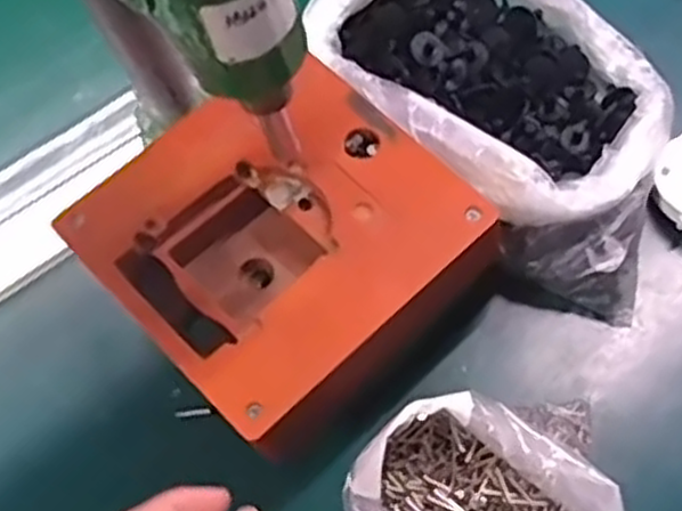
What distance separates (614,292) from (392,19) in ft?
0.65

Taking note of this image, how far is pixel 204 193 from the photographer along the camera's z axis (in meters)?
0.41

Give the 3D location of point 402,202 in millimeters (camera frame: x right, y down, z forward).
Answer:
(30, -24, 390)

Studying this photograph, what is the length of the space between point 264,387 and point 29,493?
0.15 m

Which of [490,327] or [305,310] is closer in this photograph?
[305,310]

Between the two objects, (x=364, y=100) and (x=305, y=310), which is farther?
(x=364, y=100)

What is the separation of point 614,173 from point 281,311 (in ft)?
0.60

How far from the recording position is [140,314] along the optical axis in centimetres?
38.7

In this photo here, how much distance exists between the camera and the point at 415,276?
1.225 ft

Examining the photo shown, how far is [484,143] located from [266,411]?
0.545ft

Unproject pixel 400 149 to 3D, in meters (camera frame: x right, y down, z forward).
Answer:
(0.031, -0.051, 0.404)

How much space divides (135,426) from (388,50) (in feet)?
0.78

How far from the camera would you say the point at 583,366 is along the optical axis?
1.331ft

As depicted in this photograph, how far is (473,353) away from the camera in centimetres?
42.3

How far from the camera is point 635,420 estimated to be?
0.39 meters

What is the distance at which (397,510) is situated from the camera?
1.157ft

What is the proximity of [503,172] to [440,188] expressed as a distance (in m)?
0.03

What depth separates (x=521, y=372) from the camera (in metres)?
0.41

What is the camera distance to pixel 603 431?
38.2 centimetres

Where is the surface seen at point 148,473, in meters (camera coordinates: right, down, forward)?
(-0.090, 0.107, 0.422)

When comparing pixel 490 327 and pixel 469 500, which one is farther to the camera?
pixel 490 327
